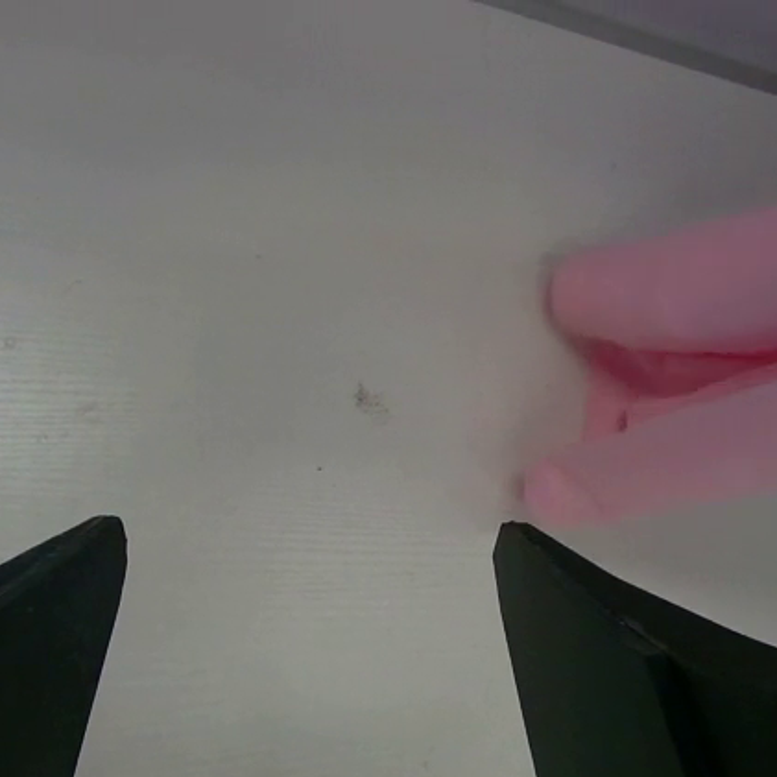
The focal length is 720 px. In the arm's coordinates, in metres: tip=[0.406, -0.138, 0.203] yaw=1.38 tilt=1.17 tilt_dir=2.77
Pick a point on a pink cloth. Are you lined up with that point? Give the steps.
Pink cloth: at (755, 346)
Going straight down, the gripper lands at: (158, 586)
Gap right in the image ≈ 0.265 m
Gap up in the image ≈ 0.119 m
Image right, in the arm's axes = (cos(yaw), sin(yaw)) = (cos(1.38), sin(1.38)) = (0.190, 0.982)
Image up, in the arm's axes = (-sin(yaw), cos(yaw)) = (-0.982, 0.190)
Move = gap right · image right + gap up · image up = 0.265 · (0.190, 0.982) + 0.119 · (-0.982, 0.190) = (-0.067, 0.283) m
Goal = tip + move = (0.406, -0.138) + (-0.067, 0.283) = (0.339, 0.145) m
Distance to move = √((-0.067)² + 0.283²) = 0.291 m
Lined up (within 0.02 m)? 0.291 ≥ 0.02, so no
